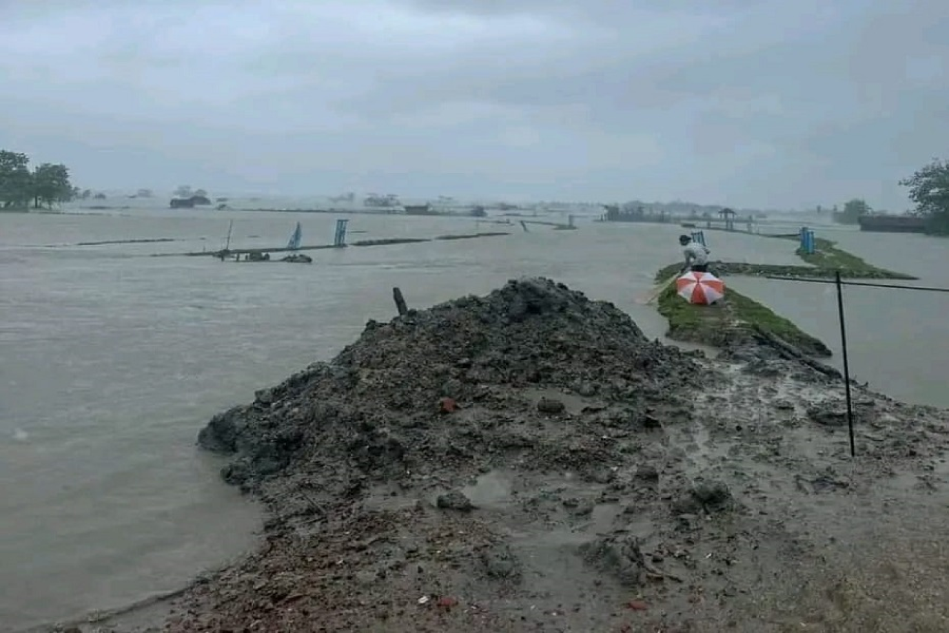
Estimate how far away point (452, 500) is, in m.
6.59
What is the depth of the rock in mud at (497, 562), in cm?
548.8
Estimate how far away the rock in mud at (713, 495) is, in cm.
642.6
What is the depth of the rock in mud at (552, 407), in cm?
854.7
